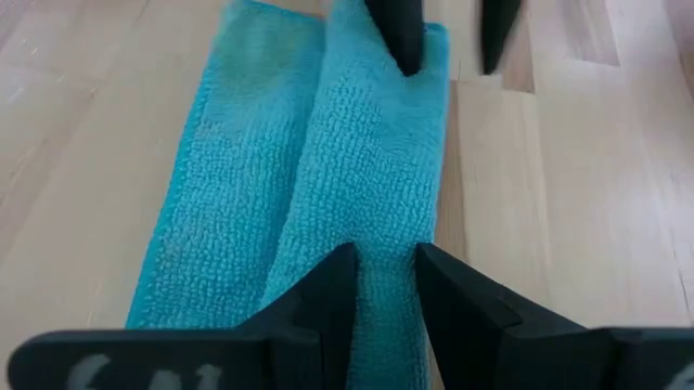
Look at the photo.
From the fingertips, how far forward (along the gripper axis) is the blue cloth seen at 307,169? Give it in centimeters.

Depth-wise, along the approach, the blue cloth seen at 307,169 lies in front of the fingers by 2.4 centimeters.

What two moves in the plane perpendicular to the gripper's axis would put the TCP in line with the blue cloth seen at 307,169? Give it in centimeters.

The in-plane displacement from the gripper axis to the blue cloth seen at 307,169 amounts to 2.5 centimeters left and 2.2 centimeters up.

